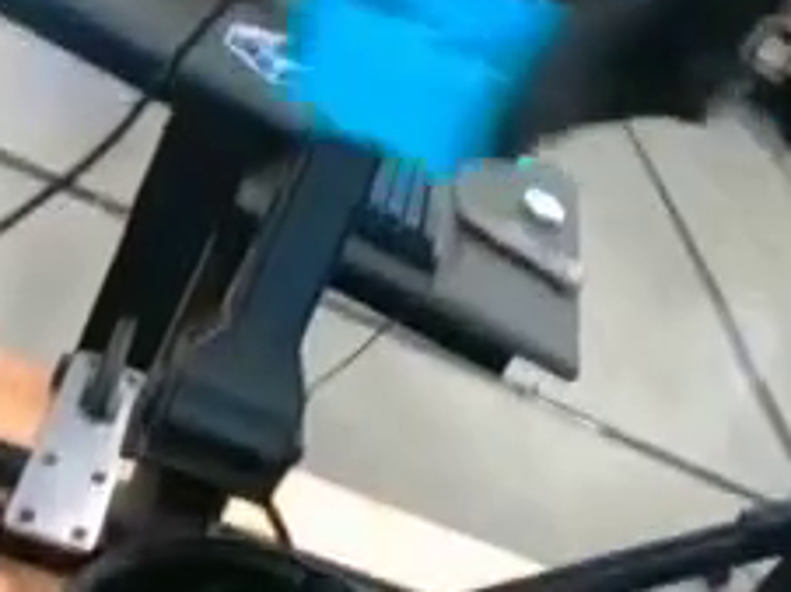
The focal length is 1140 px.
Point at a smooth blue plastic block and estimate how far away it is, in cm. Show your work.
Pixel: (418, 26)
Endpoints: (300, 0), (512, 92)
Apparent span = sqrt((512 - 300)^2 + (92 - 0)^2) = 231 px
Physical span ≈ 3.6 cm
Distance = focal length * physical span / apparent span = 1140 * 3.6 / 231 = 17.8 cm
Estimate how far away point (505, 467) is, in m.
2.747
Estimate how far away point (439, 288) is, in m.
1.048
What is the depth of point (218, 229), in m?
1.023
